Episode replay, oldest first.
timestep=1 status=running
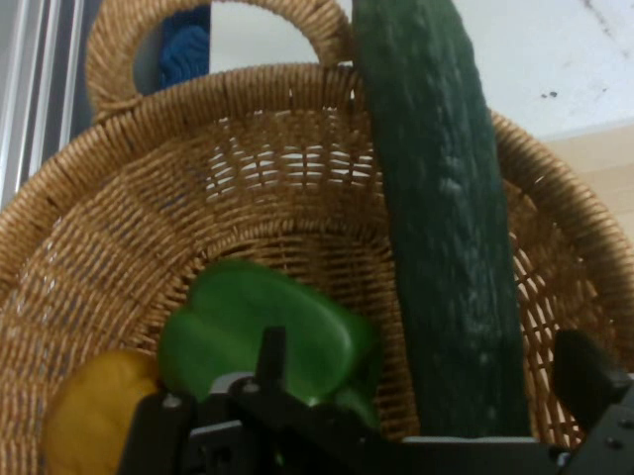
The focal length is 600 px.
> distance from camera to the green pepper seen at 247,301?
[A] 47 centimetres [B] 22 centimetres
B
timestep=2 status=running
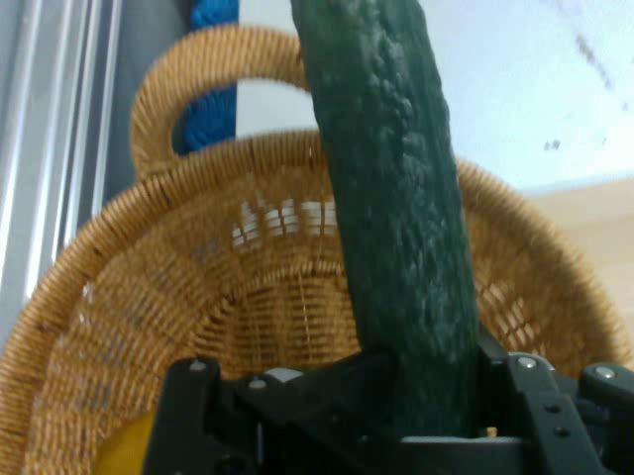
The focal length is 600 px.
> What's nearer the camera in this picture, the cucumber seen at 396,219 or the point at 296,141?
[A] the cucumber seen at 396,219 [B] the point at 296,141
A
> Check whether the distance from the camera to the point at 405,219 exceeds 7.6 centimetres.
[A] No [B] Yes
B
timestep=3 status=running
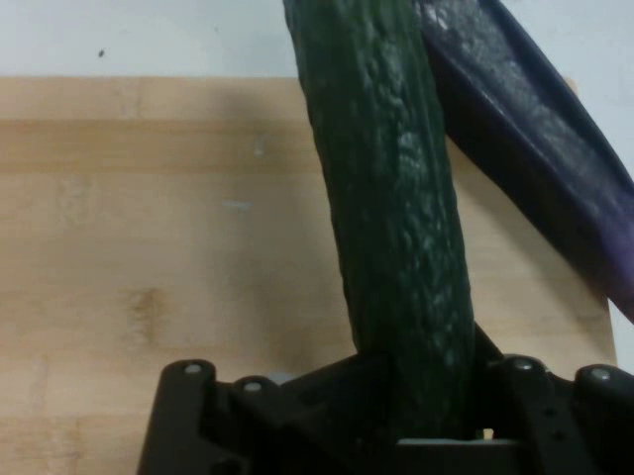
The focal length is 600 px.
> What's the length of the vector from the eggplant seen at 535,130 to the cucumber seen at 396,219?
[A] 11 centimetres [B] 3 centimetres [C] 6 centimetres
A
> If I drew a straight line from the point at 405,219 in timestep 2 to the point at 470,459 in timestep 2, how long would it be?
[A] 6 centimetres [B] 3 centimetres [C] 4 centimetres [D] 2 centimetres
A
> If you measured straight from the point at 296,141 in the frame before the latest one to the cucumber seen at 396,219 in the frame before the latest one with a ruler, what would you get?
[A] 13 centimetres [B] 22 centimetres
A
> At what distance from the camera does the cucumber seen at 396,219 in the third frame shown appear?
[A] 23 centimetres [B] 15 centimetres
B
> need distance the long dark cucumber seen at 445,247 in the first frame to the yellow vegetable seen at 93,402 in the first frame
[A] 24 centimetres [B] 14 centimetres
B
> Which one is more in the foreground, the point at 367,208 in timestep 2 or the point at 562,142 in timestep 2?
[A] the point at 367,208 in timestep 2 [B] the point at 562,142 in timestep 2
A
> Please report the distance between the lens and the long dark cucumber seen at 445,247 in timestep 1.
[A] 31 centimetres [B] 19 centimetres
B
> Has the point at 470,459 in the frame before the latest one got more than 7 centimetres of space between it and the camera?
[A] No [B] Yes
B
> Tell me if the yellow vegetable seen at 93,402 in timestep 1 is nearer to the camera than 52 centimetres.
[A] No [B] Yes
B
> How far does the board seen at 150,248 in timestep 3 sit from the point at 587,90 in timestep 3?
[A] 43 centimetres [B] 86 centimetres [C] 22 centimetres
C
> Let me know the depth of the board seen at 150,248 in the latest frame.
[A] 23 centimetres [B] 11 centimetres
A
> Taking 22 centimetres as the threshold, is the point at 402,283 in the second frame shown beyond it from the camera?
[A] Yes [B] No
B
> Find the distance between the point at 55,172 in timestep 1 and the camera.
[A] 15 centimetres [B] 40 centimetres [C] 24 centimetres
C
